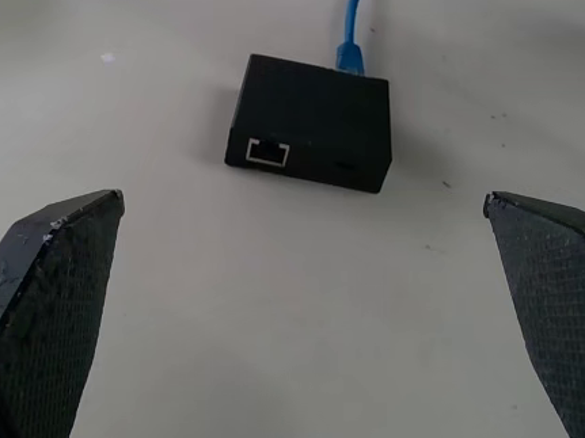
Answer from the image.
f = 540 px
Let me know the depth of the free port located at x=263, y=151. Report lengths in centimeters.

approximately 18.0 centimeters

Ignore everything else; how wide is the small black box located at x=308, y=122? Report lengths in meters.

approximately 0.052 meters

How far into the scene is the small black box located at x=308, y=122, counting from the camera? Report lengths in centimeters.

approximately 18.0 centimeters

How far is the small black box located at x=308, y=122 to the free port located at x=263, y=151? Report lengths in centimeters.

approximately 1.8 centimeters

